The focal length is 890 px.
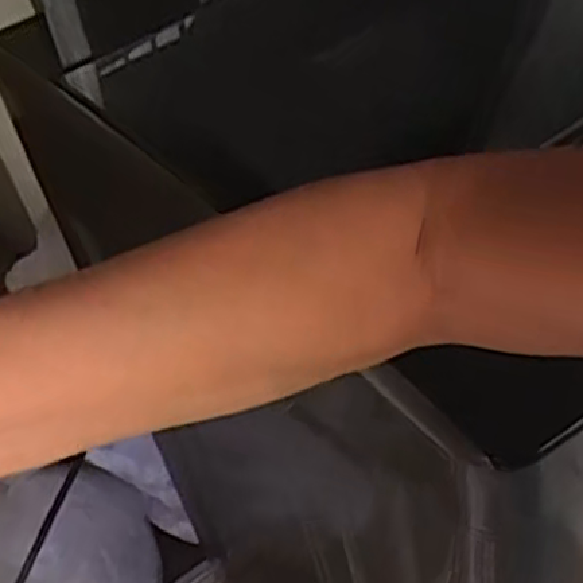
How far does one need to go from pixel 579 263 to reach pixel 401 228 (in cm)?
6.7

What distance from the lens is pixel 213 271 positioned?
317 millimetres

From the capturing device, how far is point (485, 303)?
337mm

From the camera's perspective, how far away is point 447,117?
1.004 m

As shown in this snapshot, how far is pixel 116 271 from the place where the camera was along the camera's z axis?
31.5 centimetres

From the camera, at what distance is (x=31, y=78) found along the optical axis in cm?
67.4

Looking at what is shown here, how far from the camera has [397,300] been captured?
1.096 ft

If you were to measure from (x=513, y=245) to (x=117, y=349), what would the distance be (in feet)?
0.482

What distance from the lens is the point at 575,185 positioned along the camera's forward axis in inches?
12.86

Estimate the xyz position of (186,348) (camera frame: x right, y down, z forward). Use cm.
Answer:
(-3.5, 2.0, 30.8)

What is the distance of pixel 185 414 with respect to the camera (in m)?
0.322

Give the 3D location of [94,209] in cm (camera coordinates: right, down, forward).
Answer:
(-14.7, -6.0, 72.2)

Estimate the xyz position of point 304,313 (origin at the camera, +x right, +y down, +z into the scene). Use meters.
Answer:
(0.005, 0.008, 0.321)

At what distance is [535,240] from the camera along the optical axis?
0.327 meters
